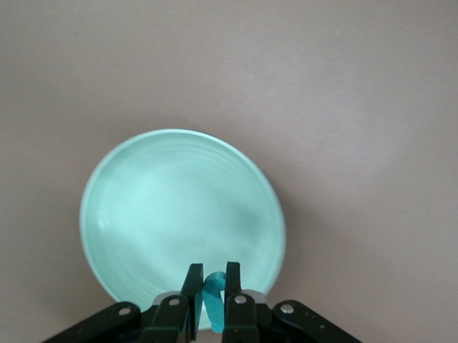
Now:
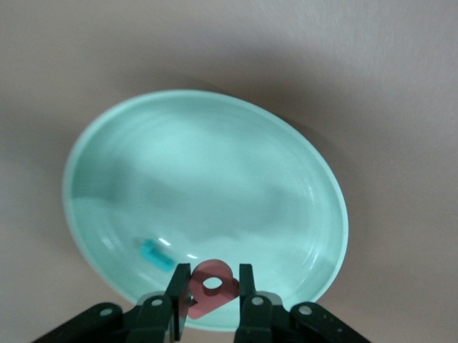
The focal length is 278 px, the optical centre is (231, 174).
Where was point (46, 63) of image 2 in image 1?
[106, 96]
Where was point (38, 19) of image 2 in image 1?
[113, 71]
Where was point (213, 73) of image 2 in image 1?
[213, 127]
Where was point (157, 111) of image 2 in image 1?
[172, 142]
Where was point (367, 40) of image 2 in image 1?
[307, 130]
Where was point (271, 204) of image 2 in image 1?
[232, 224]
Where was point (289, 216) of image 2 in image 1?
[242, 236]
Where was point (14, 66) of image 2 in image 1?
[84, 93]
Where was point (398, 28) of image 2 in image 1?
[324, 128]
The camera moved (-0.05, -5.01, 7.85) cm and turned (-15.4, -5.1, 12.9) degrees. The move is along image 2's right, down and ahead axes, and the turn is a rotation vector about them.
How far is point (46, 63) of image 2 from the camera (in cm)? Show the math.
In image 1: (106, 96)
Lens distortion: small
With the camera's turn undone = (106, 96) rotated by (15.4, 5.1, -12.9) degrees = (100, 43)
Shift in x = 100 - 46 = 54 px
Pixels from centre = 100 - 231 = -131 px
Depth = (focal length × move right - pixels from centre × move ahead) / shift = (278 × (-0.05) - (-131) × 7.85) / 54 = (-13.9 - (-1028.35)) / 54 = 1014.45 / 54 = 18.8 cm
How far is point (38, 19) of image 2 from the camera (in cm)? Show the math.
In image 1: (113, 71)
Lens distortion: small
With the camera's turn undone = (113, 71) rotated by (15.4, 5.1, -12.9) degrees = (97, 12)
Shift in x = 97 - 38 = 59 px
Pixels from centre = 97 - 231 = -134 px
Depth = (focal length × move right - pixels from centre × move ahead) / shift = (278 × (-0.05) - (-134) × 7.85) / 59 = (-13.9 - (-1051.9)) / 59 = 1038 / 59 = 17.6 cm
